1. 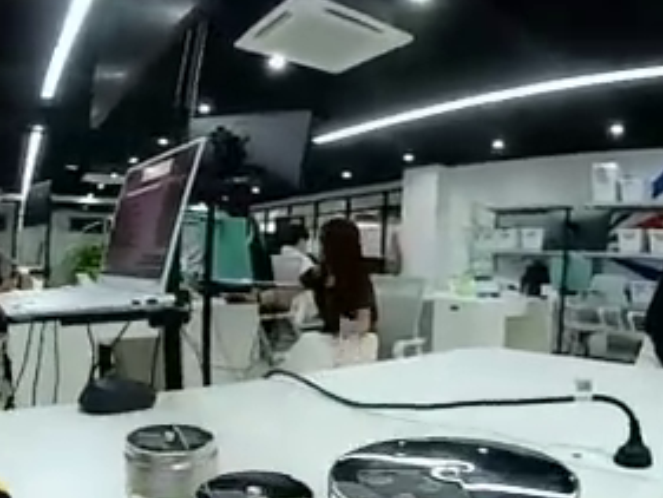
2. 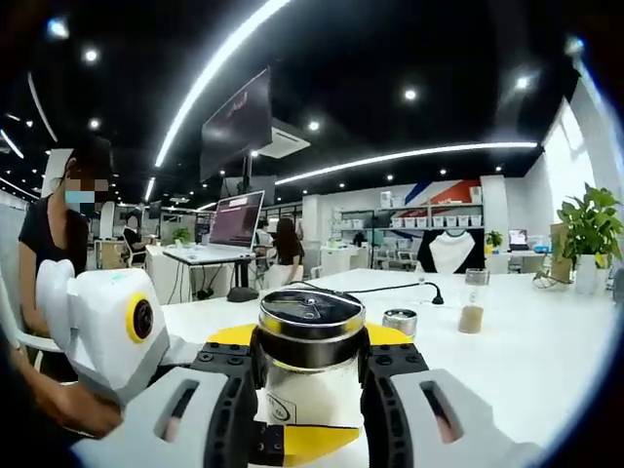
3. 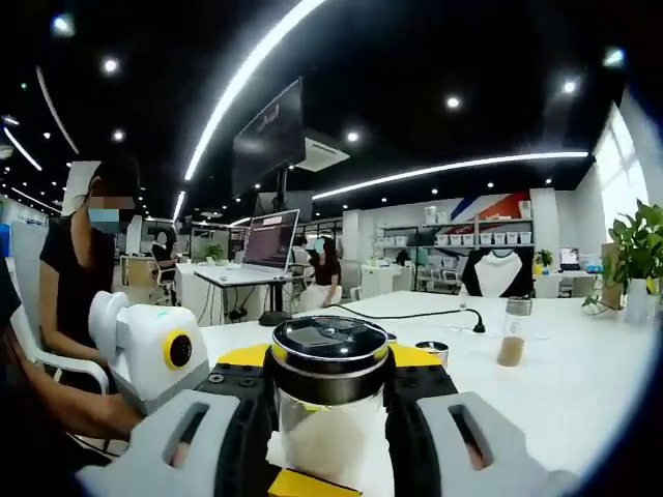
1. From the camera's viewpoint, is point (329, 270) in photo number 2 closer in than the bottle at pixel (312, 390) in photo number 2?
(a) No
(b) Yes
a
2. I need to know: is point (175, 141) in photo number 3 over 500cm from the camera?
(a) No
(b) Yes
a
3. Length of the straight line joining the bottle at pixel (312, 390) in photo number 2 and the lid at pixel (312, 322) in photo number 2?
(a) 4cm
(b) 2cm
a
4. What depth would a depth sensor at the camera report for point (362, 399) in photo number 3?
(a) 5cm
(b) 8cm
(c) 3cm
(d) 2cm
b
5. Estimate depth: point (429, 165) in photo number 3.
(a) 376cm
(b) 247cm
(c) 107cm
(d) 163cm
a
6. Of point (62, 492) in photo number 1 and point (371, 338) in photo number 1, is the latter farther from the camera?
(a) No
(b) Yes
b
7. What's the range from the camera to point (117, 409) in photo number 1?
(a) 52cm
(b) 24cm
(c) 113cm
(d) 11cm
a
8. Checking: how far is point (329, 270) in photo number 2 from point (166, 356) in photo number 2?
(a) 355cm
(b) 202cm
a
